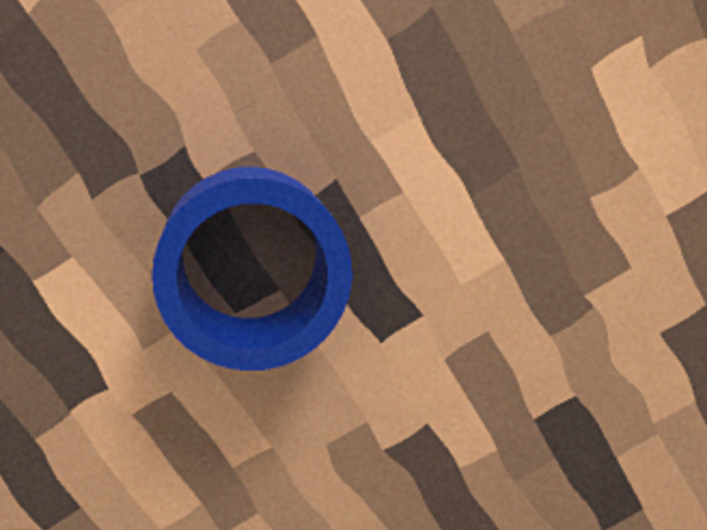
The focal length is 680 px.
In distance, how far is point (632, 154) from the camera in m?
0.410

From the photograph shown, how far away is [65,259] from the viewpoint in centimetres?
36.4

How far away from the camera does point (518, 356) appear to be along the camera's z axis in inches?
16.94

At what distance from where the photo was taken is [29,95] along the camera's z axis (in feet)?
1.112

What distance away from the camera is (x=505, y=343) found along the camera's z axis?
426mm

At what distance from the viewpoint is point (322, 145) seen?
375 mm

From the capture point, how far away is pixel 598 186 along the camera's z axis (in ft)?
1.348

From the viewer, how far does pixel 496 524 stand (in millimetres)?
459
